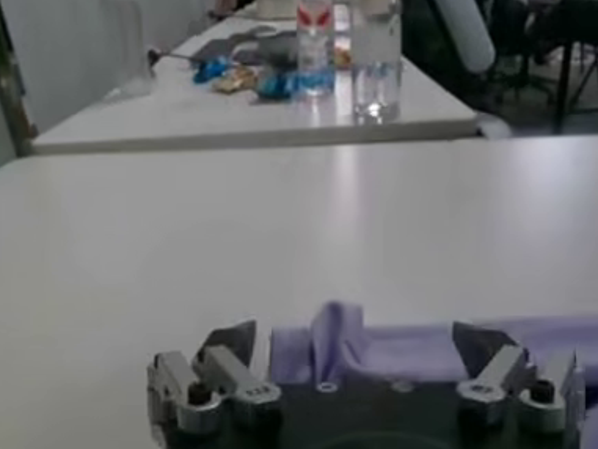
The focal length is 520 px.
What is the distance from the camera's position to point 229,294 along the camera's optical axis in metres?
0.338

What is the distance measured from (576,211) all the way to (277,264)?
24.7 cm

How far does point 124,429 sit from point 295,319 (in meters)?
0.109

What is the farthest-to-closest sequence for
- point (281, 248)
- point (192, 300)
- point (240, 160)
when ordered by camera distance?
point (240, 160), point (281, 248), point (192, 300)

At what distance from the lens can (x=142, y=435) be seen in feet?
0.789

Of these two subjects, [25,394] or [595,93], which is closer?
[25,394]

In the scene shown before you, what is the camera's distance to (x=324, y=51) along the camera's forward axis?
79.5cm

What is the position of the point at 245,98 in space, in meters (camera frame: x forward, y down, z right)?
(0.845, -0.206, -0.086)

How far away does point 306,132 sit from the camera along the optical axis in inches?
26.14

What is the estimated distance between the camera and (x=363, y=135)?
66.2 cm

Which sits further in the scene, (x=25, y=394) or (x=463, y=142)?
(x=463, y=142)

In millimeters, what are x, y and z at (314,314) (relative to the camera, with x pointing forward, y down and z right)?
(313, 54, 10)

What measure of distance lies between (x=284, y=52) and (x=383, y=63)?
1.640ft

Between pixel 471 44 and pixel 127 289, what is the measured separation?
83.54 inches

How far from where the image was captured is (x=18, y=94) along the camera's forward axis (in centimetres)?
71.3

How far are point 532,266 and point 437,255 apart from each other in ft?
0.210

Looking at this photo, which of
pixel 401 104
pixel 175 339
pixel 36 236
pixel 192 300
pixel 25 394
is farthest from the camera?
pixel 401 104

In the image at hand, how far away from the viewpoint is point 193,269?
1.209 ft

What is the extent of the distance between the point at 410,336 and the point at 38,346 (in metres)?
0.212

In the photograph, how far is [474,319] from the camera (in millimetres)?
296

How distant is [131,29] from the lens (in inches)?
34.18

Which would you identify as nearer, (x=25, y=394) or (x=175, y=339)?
(x=25, y=394)

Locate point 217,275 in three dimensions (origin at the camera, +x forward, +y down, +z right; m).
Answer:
(0.360, 0.035, -0.056)
